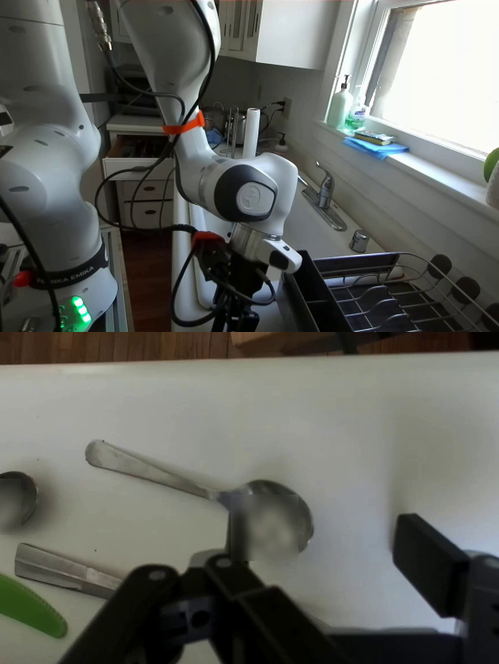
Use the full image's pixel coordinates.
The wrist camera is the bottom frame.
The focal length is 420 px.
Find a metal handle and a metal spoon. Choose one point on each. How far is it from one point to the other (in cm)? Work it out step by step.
Metal handle: pixel (55, 570), depth: about 23.4 cm
Metal spoon: pixel (146, 470), depth: about 21.4 cm
Difference in the image plane: about 7.8 cm
Depth difference = 23.4 - 21.4 = 2.0 cm
Total distance = sqrt(difference in the image plane^2 + depth difference^2) = sqrt(7.8^2 + 2.0^2) = 8.1 cm
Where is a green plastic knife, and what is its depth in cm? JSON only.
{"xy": [7, 598], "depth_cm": 24.6}
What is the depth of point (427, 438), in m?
0.17
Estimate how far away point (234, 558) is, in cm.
12.5
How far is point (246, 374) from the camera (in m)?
0.20
